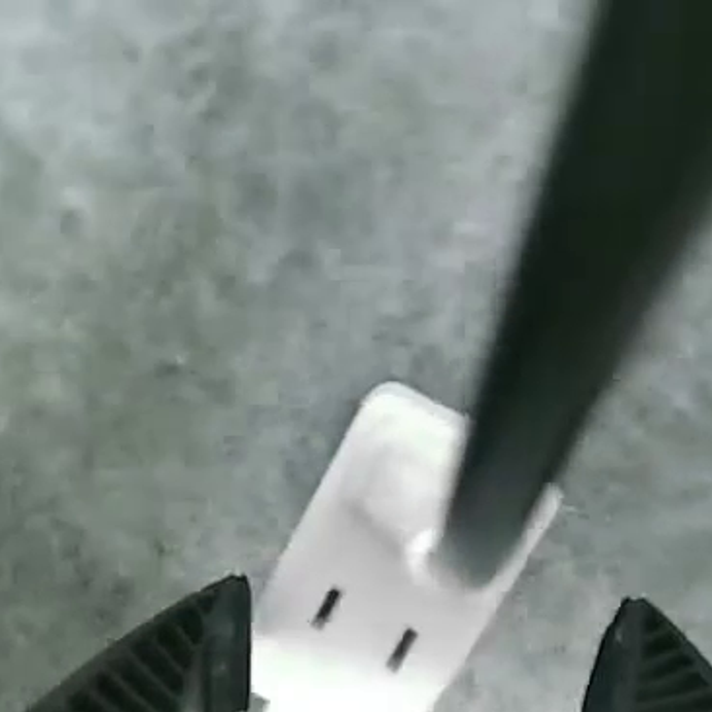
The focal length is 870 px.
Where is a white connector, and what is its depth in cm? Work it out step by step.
Location: (362, 633)
Endpoints: (293, 536), (478, 636)
Size in pixels = √((478 − 293)² + (636 − 536)²) = 210 px
True size ≈ 3.1 cm
Distance from the camera = focal length × true size ÷ size in pixels = 870 × 3.1 ÷ 210 = 12.8 cm
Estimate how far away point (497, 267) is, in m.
0.130
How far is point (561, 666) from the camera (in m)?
0.144
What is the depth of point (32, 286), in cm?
13.5
